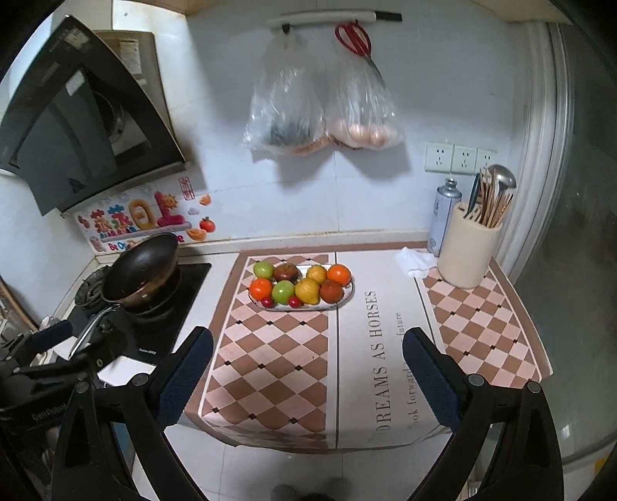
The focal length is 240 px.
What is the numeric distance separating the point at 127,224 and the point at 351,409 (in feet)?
3.334

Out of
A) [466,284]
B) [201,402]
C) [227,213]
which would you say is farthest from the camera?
[227,213]

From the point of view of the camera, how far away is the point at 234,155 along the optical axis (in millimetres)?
606

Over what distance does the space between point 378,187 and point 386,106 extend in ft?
0.863

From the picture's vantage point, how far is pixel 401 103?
480 millimetres

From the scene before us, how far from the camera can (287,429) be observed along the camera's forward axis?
0.374 m

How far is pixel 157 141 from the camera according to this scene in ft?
1.547

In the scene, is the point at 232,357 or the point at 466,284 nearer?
the point at 232,357

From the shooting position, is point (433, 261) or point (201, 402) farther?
point (433, 261)

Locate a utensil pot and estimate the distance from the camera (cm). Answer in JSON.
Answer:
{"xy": [468, 251], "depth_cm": 50.1}

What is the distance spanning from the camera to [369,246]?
76.1 cm

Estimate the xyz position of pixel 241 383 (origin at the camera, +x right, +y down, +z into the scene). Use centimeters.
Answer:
(-13.9, 26.2, 45.2)

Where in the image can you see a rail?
(331,17)

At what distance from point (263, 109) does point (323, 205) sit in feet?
1.159

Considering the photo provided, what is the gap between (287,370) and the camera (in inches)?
18.57

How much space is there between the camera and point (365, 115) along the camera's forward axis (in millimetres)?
435

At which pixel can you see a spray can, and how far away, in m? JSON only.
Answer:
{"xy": [444, 215], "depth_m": 0.591}

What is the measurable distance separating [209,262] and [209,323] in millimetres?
277

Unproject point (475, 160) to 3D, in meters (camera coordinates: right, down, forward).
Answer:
(0.511, -0.308, 0.539)

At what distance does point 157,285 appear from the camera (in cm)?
54.2

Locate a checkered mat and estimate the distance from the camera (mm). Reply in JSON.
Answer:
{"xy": [278, 347], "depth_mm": 519}
